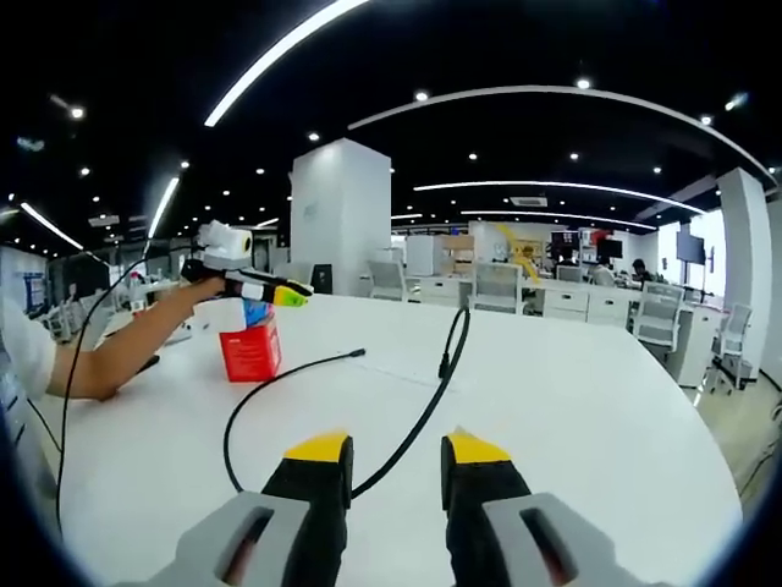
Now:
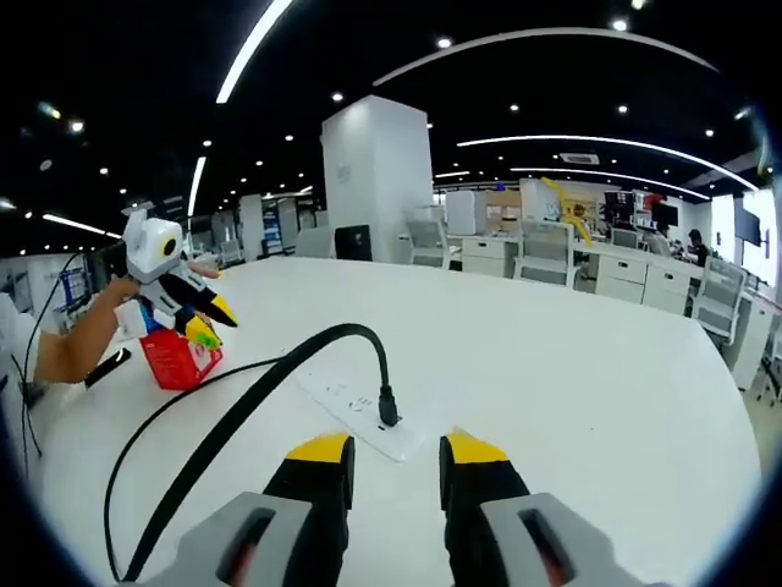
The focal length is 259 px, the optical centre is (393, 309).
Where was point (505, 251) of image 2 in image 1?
[459, 290]
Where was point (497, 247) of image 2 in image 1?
[453, 287]
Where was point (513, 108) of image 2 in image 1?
[472, 156]
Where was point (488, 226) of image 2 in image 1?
[443, 268]
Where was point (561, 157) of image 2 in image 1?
[511, 200]
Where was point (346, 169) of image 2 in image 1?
[313, 207]
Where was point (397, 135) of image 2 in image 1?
[364, 178]
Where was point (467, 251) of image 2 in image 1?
[424, 291]
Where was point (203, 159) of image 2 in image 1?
[176, 180]
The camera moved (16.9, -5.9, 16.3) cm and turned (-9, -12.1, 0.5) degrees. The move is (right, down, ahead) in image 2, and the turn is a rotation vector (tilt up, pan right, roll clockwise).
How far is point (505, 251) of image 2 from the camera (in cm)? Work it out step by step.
In image 1: (459, 290)
Lens distortion: too large to triangulate
Estimated depth ~ 192.9 cm
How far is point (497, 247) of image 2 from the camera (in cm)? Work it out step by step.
In image 1: (453, 287)
Lens distortion: too large to triangulate
Estimated depth ~ 196.1 cm
